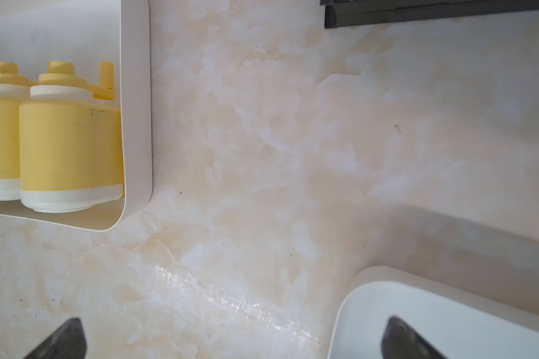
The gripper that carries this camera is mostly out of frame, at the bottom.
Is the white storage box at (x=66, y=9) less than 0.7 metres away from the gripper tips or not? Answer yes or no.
yes
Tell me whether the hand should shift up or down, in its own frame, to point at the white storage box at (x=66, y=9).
up
